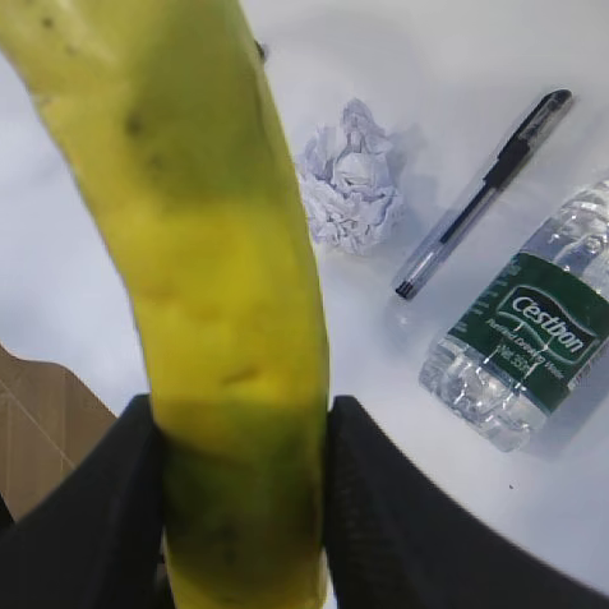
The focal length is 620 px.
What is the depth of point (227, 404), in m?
0.092
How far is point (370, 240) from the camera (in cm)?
36.0
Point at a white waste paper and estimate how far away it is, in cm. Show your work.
Position in the image: (353, 201)
Edge pixels: (339, 130), (362, 252)
Span in pixels = sqrt((362 - 339)^2 + (252 - 130)^2) = 124 px
Physical span ≈ 8.1 cm
Depth = focal length * physical span / span in pixels = 620 * 8.1 / 124 = 40.5 cm
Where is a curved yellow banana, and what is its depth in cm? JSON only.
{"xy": [148, 88], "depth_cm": 7.5}
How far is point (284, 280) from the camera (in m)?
0.089
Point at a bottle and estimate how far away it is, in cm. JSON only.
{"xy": [526, 344], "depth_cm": 28.8}
